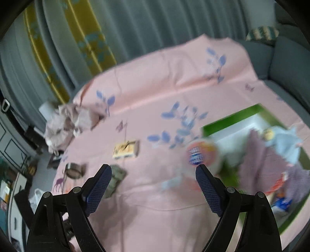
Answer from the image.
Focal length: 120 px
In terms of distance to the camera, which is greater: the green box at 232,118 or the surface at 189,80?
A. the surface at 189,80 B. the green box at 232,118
A
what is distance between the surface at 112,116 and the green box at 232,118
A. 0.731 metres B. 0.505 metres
B
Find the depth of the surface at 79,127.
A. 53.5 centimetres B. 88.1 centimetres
A
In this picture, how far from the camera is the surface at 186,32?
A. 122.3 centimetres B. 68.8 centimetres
B
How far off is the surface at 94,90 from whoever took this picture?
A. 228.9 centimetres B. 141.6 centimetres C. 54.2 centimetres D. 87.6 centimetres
C
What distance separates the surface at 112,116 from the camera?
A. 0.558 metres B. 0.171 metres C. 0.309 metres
A
